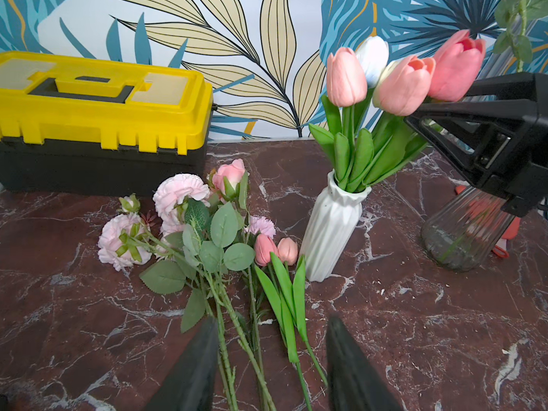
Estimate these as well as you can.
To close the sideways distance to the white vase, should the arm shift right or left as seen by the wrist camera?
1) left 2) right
2)
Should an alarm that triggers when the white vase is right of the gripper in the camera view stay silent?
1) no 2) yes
1)
